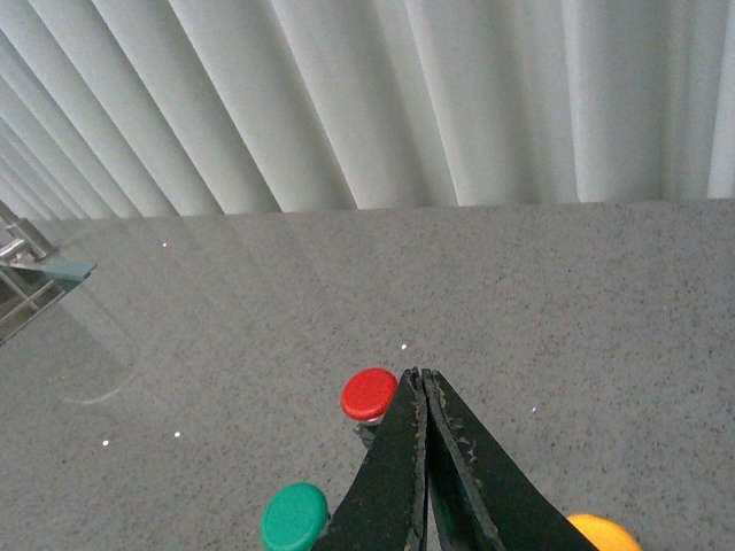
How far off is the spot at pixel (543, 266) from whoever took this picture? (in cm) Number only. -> 43.1
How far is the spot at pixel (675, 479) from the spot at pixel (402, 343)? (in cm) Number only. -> 22.3
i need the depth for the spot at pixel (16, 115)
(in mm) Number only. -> 883
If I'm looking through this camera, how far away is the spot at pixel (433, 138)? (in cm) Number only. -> 55.9
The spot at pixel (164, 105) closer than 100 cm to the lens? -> Yes.
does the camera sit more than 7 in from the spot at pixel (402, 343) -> Yes.
